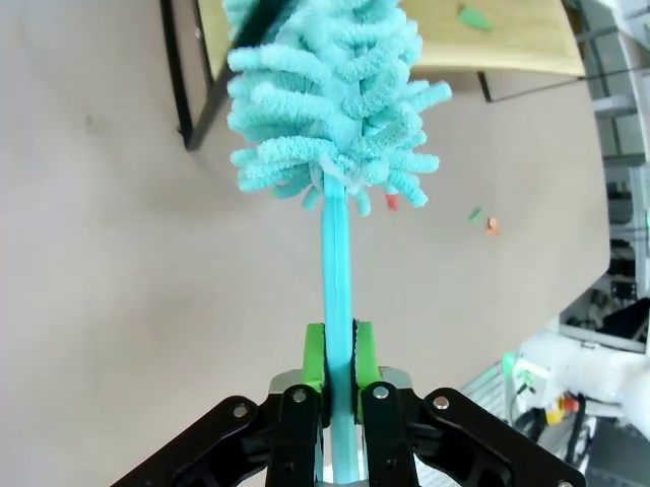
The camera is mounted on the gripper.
From the camera's viewpoint, the closer of pixel (x=131, y=297) and pixel (x=595, y=466) is pixel (x=131, y=297).
Judging by eye, pixel (x=459, y=170) is 45.7 cm from the camera.
The additional distance from the camera to pixel (x=467, y=366), beyond pixel (x=252, y=232), is 16.0 cm.
The z-distance from the camera to pixel (x=179, y=347) is 31.5 cm.
Measured in 3D, the distance from pixel (x=467, y=366) to pixel (x=459, y=170) is 28.1 cm.
In this image, the depth of pixel (x=239, y=297) is roughly 33.9 cm.
